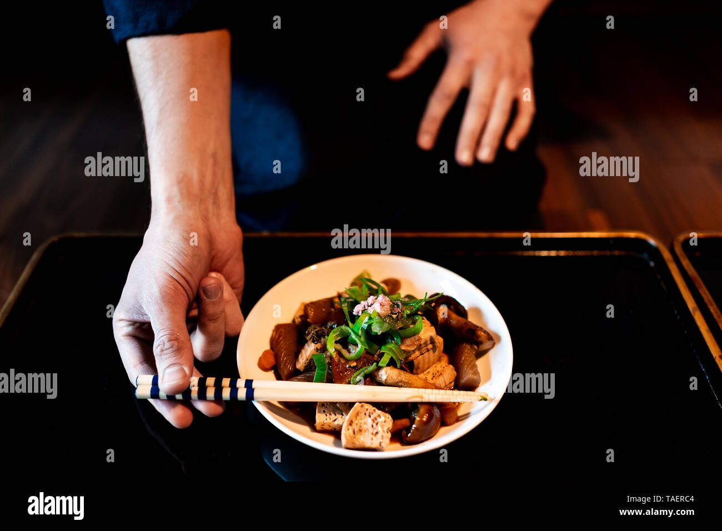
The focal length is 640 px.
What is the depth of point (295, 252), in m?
0.500
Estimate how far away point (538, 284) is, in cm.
47.4
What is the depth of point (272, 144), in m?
0.585
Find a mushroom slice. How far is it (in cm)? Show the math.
Position in the image: (464, 329)
Opposite edges: (436, 311), (492, 346)
Size in the image = √((492 − 436)² + (346 − 311)²) = 66 px
Physical size ≈ 4.1 cm
Distance = focal length × physical size / size in the image = 640 × 4.1 / 66 = 39.8 cm
